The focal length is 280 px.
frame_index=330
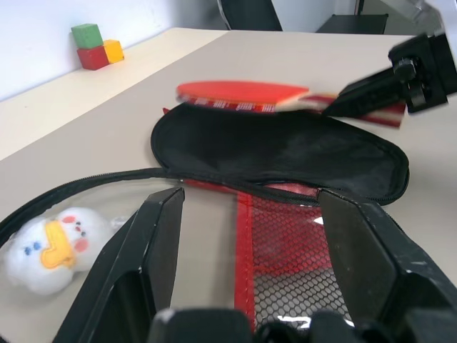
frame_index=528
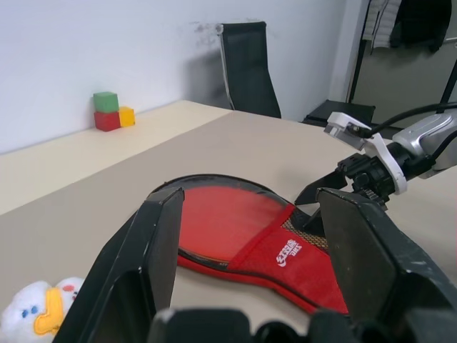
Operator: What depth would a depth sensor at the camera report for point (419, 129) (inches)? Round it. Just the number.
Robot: 13
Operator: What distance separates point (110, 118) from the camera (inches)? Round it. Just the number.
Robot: 29
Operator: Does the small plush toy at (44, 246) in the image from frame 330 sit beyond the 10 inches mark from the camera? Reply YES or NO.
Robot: NO
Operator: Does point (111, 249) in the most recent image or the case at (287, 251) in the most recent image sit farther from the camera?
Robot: case at (287, 251) in the most recent image
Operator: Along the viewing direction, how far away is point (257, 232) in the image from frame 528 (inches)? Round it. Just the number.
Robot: 13
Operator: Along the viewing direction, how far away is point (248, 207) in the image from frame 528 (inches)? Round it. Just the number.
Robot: 15
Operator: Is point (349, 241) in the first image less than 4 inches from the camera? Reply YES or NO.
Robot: YES
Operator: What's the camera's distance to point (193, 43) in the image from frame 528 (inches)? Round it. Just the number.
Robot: 40
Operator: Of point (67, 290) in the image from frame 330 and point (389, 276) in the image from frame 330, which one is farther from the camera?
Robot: point (67, 290) in the image from frame 330
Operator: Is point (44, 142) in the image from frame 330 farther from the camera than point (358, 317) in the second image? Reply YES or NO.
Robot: YES
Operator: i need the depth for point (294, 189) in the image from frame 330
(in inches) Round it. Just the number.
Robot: 9
